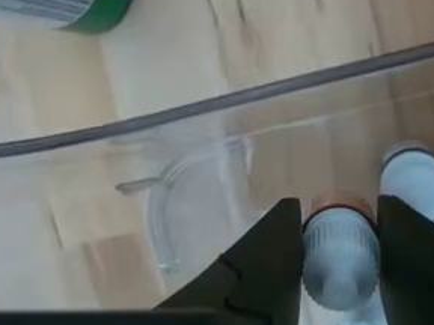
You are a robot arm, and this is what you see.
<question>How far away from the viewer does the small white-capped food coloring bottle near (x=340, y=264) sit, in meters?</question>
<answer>0.090 meters.</answer>
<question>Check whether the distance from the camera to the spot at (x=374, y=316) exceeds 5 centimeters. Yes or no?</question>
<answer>Yes.</answer>
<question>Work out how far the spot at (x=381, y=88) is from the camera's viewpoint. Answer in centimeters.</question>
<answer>15.2 centimeters.</answer>
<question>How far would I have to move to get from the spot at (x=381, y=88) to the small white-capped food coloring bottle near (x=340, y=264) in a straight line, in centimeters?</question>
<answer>8.2 centimeters.</answer>
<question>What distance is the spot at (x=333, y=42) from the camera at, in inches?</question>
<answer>6.1 inches.</answer>
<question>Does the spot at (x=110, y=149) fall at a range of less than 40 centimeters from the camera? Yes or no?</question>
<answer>Yes.</answer>
